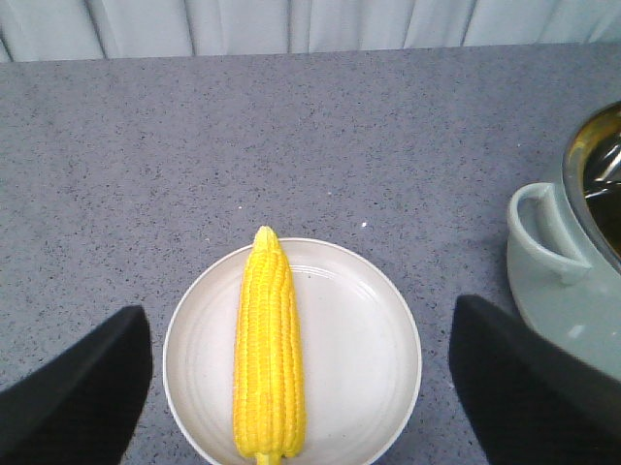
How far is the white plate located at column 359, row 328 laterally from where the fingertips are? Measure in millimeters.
54 right
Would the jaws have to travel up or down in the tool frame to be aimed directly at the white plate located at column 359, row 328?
down
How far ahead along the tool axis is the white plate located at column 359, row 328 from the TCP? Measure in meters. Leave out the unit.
0.234
